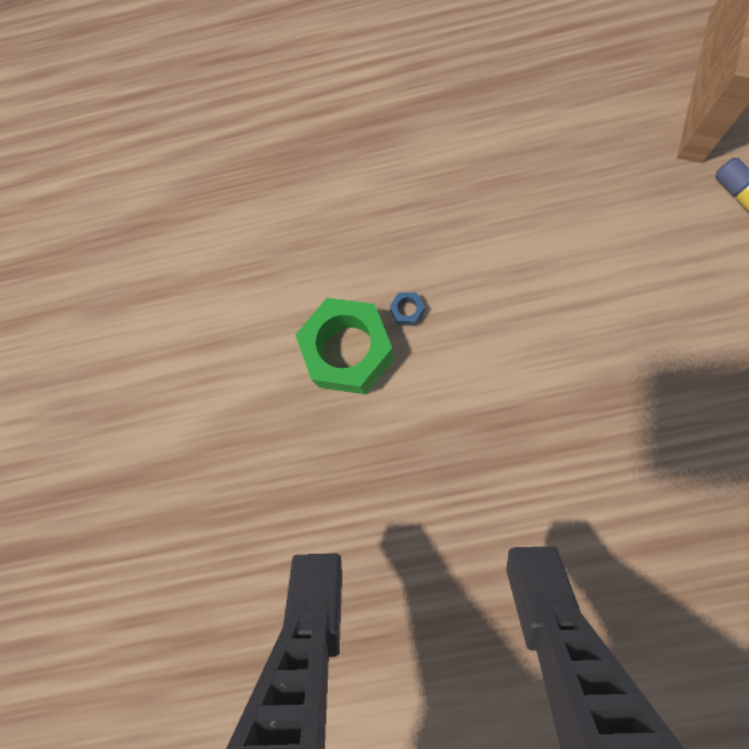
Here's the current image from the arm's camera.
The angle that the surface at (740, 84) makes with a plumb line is 0 deg.
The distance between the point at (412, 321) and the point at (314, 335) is 3.1 cm.
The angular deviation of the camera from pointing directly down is 14 deg.
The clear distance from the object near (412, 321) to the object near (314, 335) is 0.4 cm.
